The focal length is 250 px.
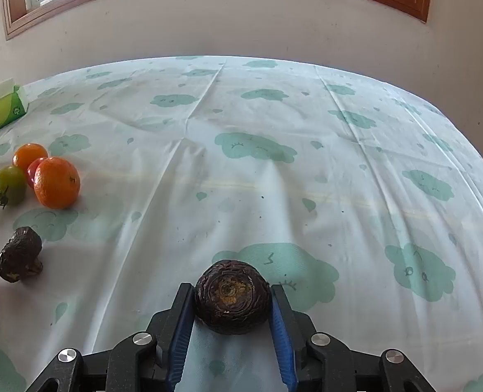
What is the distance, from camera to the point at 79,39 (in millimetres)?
630

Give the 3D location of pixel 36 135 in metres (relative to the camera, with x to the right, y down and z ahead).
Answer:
(-0.276, -0.093, 0.255)

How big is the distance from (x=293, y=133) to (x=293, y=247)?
13.9cm

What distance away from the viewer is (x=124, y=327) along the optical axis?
0.344 feet

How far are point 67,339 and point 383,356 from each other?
14.5cm

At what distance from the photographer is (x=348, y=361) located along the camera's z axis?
60 mm

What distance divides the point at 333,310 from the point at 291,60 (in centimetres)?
72.7

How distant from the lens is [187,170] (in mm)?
196

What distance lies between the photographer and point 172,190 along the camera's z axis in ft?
0.58

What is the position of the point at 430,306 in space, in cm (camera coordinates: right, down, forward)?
(12.2, 6.5, 11.7)

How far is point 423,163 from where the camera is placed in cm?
24.0

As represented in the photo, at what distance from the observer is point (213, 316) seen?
98 millimetres

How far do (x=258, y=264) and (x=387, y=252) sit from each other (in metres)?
0.09

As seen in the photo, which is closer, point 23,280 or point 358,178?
point 23,280

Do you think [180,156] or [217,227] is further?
[180,156]

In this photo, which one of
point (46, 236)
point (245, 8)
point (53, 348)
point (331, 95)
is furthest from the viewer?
point (245, 8)

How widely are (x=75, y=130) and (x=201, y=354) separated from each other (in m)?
0.29

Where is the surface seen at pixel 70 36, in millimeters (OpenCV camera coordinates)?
(-589, -601, 615)

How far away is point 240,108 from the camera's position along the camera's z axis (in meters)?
0.29

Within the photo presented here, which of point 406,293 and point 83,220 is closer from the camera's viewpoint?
point 406,293

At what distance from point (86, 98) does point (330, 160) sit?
375 millimetres

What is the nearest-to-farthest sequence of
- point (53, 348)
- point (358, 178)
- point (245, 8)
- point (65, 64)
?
point (53, 348)
point (358, 178)
point (245, 8)
point (65, 64)

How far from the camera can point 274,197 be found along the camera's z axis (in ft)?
0.58
